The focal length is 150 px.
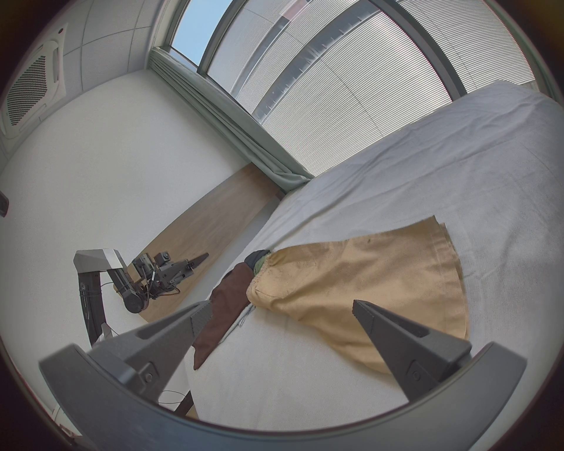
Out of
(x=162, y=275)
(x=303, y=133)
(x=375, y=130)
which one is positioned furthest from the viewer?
(x=303, y=133)

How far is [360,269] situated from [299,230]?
15.60 inches

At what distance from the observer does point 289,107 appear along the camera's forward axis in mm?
1020

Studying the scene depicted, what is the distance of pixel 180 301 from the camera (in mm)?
756

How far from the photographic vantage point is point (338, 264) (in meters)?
0.275

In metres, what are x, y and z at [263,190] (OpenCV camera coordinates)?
(-0.163, -0.325, 1.377)

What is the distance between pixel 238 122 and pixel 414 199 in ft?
4.445

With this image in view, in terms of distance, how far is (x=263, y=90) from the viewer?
3.308 feet

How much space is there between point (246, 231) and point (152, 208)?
0.709 meters

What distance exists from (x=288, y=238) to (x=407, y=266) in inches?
19.35

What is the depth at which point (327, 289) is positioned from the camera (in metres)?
0.252

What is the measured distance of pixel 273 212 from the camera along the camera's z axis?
1.375m

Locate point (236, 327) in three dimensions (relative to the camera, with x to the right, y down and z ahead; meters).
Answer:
(-0.141, 0.318, 0.414)

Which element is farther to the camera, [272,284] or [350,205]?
[350,205]

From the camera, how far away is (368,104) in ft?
2.540

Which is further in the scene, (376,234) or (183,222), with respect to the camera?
(183,222)

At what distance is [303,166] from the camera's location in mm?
1239

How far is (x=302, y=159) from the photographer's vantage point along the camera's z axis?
1259 millimetres

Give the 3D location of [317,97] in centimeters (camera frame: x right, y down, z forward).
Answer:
(26.8, -93.9, 88.7)

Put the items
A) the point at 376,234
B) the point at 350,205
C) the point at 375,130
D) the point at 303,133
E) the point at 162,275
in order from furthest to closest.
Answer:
the point at 303,133, the point at 375,130, the point at 350,205, the point at 162,275, the point at 376,234

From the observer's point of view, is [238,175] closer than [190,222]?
No

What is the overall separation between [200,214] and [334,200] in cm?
88.8

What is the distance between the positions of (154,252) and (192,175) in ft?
2.097
